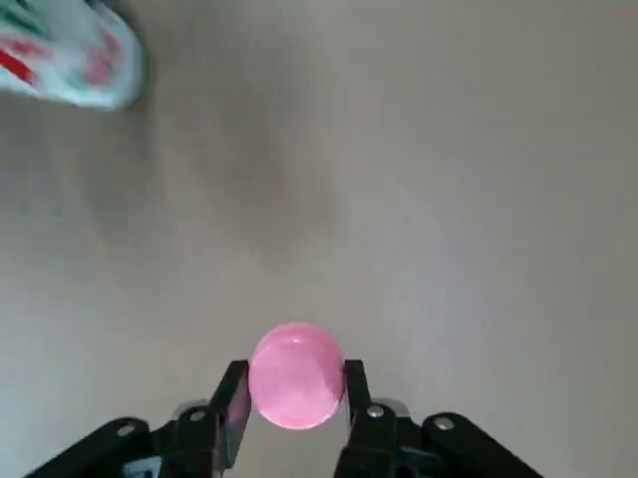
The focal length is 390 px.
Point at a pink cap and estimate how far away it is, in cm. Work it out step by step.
Pixel: (295, 375)
Opposite edges: (296, 323), (296, 428)
Span in pixels = 428 - 323 = 105 px
Physical span ≈ 3.8 cm
Depth = focal length · physical span / span in pixels = 390 · 3.8 / 105 = 14.1 cm
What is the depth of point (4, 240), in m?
0.28
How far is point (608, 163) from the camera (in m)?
0.27
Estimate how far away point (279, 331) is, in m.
0.15
